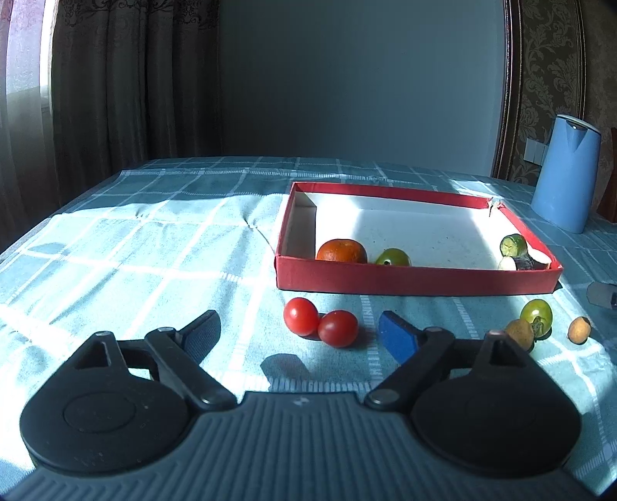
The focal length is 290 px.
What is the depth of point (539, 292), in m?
0.235
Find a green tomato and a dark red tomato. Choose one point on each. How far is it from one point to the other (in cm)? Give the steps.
Green tomato: at (390, 256), depth ≈ 23.8 cm
Dark red tomato: at (337, 329), depth ≈ 18.4 cm
Offset in the image plane ≈ 7.0 cm
Depth offset = 23.8 - 18.4 = 5.4 cm
Total distance = √(offset in the image plane² + depth offset²) = √(7.0² + 5.4²) = 8.8 cm
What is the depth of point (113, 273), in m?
0.247
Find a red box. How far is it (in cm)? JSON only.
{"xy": [450, 239], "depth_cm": 33.5}
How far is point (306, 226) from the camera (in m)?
0.349
